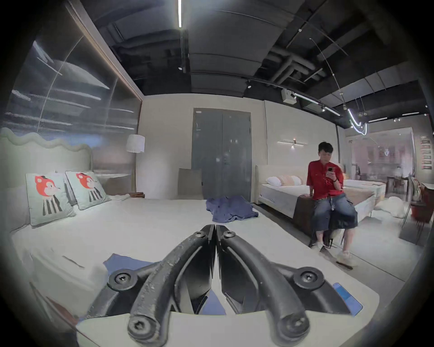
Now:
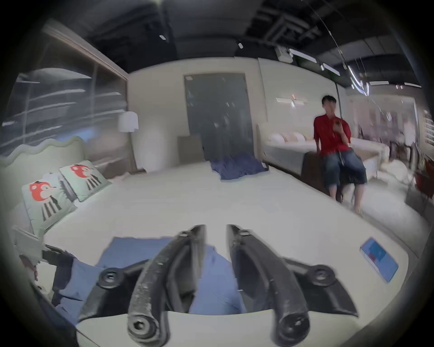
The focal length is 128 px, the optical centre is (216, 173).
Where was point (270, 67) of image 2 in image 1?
[275, 109]
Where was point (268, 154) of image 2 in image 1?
[264, 195]
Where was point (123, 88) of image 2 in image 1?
[137, 108]
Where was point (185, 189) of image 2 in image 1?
[180, 224]
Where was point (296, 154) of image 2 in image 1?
[290, 198]
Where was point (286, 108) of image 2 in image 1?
[285, 150]
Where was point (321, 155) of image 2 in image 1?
[313, 199]
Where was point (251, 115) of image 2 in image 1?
[252, 155]
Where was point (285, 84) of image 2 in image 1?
[287, 127]
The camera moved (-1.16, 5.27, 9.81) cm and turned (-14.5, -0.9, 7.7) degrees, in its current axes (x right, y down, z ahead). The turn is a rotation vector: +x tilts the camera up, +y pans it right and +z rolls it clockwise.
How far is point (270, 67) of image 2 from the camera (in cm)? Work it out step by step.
In image 1: (275, 109)
Lens distortion: too large to triangulate
Depth ≈ 242.5 cm
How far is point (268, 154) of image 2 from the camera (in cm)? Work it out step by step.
In image 1: (264, 195)
Lens distortion: small
With the camera's turn undone = (264, 195) rotated by (14.5, 0.9, -7.7) degrees = (266, 156)
Shift in x = 266 - 268 = -2 px, too small to triangulate
Depth ≈ 255.2 cm
